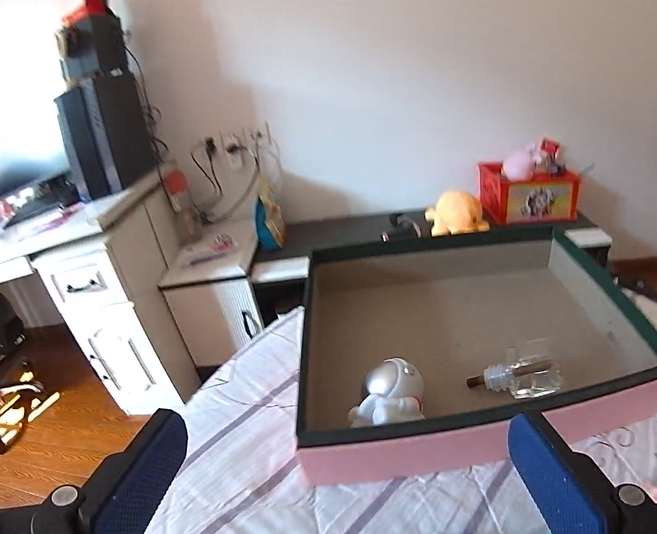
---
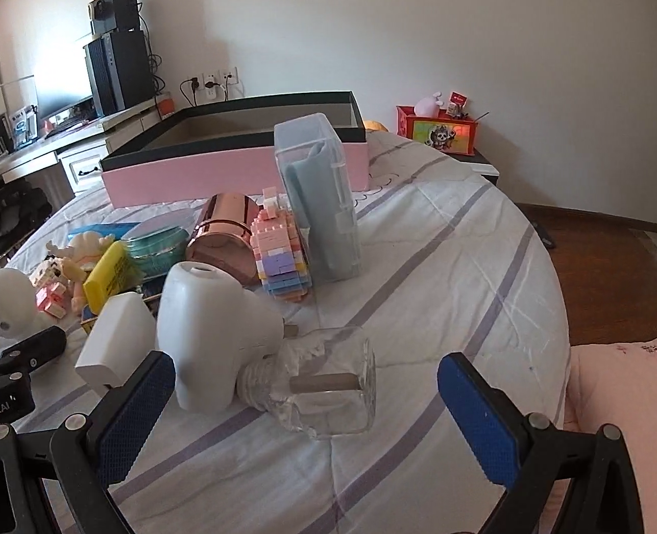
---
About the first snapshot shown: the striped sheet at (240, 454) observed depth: 26.2 cm.
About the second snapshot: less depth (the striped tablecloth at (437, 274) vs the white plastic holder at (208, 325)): The white plastic holder.
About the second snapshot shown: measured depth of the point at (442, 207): 25.2 cm.
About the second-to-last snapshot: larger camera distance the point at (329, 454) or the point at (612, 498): The point at (329, 454).
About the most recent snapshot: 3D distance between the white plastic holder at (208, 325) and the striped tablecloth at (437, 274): 13.9 cm.
